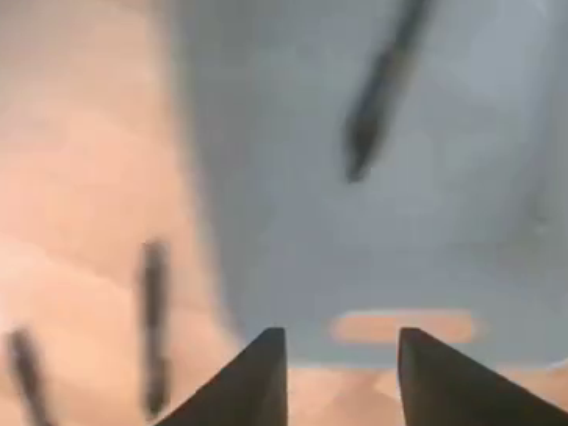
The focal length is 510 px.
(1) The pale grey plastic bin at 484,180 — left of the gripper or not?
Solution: no
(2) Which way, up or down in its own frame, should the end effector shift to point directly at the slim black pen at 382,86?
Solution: up
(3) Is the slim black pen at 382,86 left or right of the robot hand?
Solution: right
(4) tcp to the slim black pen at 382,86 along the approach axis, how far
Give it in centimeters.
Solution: around 13.1 cm
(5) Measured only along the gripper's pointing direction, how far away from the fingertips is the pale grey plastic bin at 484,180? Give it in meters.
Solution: around 0.136 m
